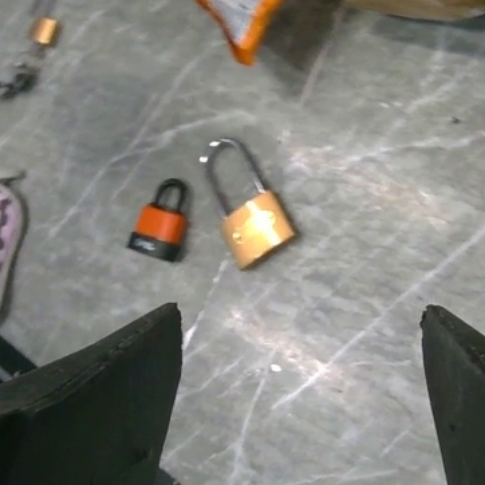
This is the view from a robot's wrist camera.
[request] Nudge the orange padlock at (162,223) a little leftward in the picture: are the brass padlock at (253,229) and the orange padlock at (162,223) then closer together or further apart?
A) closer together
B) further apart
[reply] B) further apart
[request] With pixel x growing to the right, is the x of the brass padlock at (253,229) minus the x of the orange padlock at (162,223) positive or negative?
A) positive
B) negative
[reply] A) positive
